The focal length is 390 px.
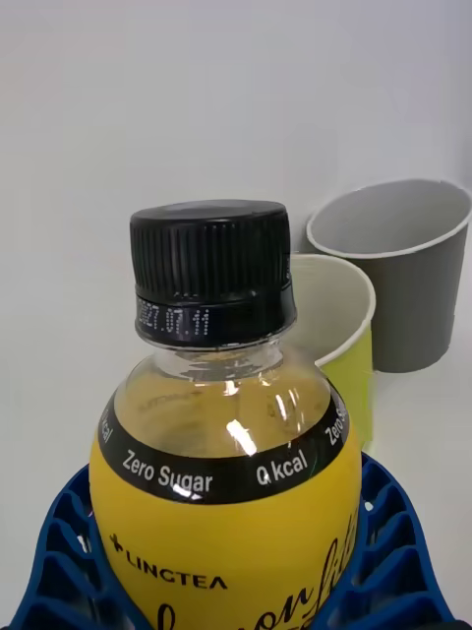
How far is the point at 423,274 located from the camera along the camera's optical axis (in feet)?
1.492

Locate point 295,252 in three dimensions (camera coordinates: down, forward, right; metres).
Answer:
(-0.094, 0.564, 0.089)

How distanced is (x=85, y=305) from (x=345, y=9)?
1.656 feet

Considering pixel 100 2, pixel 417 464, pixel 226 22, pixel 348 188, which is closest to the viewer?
pixel 100 2

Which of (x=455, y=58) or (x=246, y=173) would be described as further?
(x=455, y=58)

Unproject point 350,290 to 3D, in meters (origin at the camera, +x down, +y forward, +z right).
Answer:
(-0.030, 0.446, 0.134)

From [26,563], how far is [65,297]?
0.303 meters

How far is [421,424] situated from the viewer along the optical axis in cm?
51.8

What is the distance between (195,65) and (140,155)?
0.380 feet

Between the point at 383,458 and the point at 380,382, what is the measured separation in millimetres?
130

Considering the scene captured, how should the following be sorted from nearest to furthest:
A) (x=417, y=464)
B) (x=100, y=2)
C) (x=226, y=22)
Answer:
(x=100, y=2) → (x=226, y=22) → (x=417, y=464)

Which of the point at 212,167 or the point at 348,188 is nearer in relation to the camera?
the point at 212,167

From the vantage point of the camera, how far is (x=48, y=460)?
1.332 feet

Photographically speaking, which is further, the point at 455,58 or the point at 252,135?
the point at 455,58

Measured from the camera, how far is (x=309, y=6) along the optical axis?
0.471 metres

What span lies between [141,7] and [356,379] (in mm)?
421

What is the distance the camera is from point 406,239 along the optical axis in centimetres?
60.1

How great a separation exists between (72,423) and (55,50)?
354mm

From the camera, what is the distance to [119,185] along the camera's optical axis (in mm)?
390

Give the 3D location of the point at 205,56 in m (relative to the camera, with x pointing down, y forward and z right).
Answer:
(-0.280, 0.412, -0.032)

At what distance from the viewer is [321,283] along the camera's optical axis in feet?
1.584

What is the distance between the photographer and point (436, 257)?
0.445m

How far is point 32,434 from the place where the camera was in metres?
0.386
